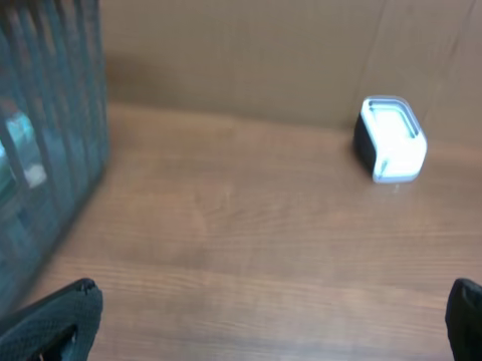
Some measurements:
TCP vertical move in camera frame for the grey basket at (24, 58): up
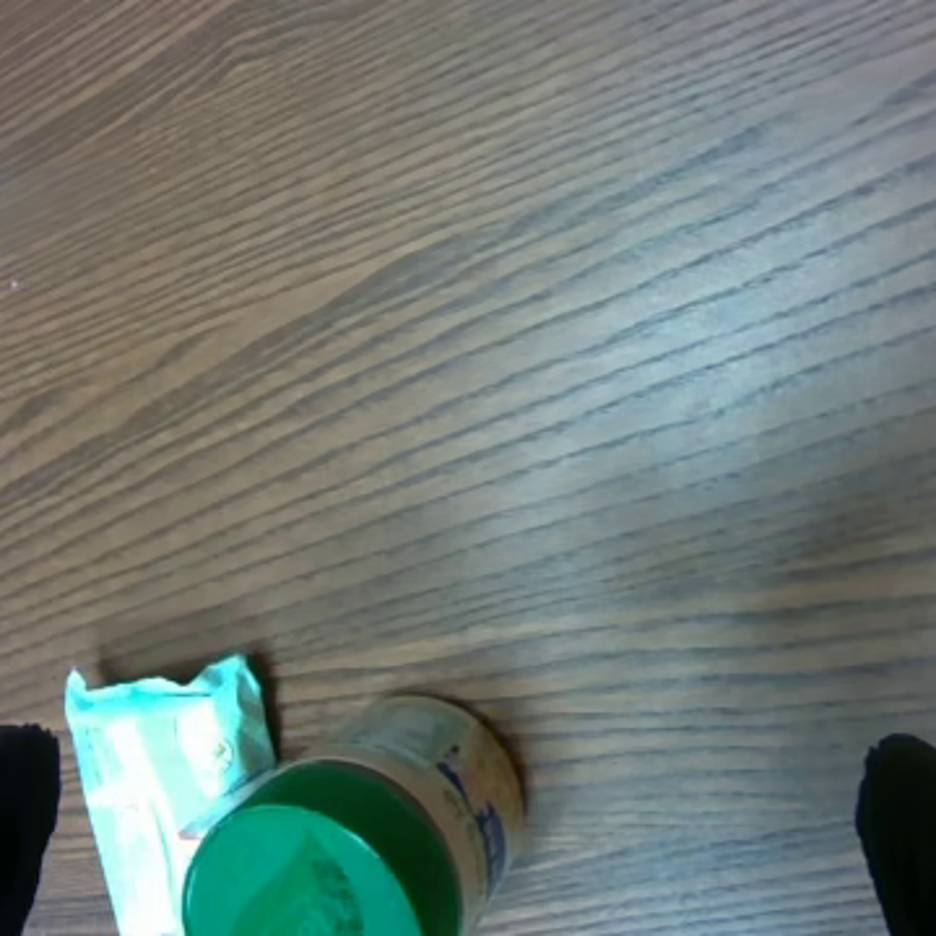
TCP vertical move in camera frame for the green-lidded jar: down
